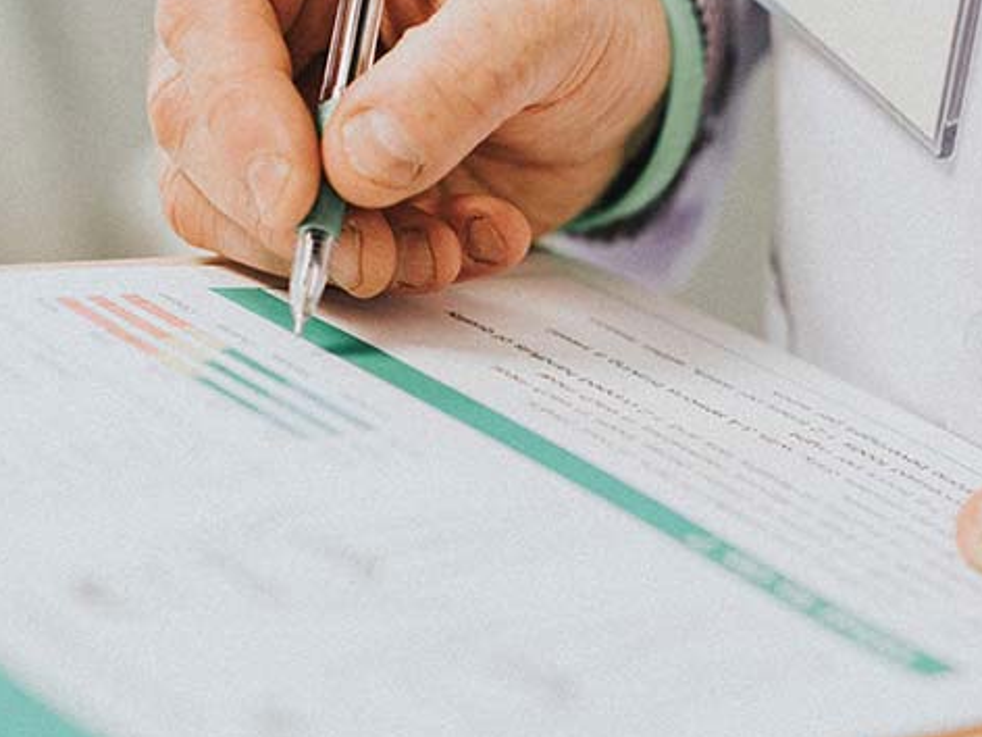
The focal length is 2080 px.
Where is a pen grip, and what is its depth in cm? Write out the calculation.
Position in the image: (325, 194)
Edge pixels: (323, 236), (325, 103)
Span in the image = sqrt((325 - 323)**2 + (236 - 103)**2) = 133 px
Actual span ~ 2.8 cm
Distance from the camera = focal length * actual span / span in the image = 2080 * 2.8 / 133 = 43.8 cm
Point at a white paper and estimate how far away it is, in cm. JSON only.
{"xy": [377, 531], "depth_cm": 33.9}
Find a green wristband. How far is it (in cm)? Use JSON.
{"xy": [673, 105], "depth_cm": 51.0}
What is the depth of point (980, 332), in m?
0.442
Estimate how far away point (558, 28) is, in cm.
44.3
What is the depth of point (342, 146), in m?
0.424
